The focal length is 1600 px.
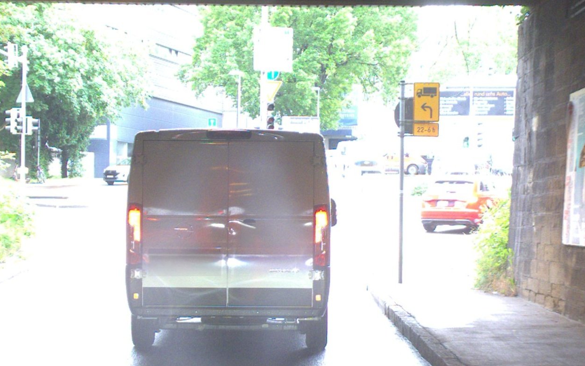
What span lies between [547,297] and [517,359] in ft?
24.1

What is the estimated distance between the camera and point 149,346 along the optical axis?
15201 millimetres

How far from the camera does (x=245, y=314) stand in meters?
15.3

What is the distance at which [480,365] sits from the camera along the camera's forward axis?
1367 cm

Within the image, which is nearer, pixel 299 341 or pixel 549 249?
pixel 299 341

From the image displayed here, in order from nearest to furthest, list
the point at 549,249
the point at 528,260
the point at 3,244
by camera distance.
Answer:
1. the point at 549,249
2. the point at 528,260
3. the point at 3,244

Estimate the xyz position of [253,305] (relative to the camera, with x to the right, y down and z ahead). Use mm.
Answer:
(-370, 1161, 15307)

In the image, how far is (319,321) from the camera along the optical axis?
15199mm

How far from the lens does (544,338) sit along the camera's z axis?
16.1 meters

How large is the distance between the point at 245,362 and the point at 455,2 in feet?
30.3

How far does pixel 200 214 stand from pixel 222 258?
46cm

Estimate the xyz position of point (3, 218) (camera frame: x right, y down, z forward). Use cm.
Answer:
(-530, 65, 2935)

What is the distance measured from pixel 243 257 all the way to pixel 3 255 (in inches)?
480

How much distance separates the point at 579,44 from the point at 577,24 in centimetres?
41

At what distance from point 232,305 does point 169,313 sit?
23.7 inches

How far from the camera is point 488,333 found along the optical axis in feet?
54.8

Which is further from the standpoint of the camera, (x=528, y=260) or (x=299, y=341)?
(x=528, y=260)

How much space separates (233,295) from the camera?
1525 cm

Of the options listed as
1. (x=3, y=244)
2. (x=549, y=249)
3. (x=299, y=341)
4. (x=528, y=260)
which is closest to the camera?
(x=299, y=341)

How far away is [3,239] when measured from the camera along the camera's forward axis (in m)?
28.0

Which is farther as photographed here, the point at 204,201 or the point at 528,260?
the point at 528,260

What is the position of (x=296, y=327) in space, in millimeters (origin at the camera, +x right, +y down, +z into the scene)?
(40, 1403, 15605)

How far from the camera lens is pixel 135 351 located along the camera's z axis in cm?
1607
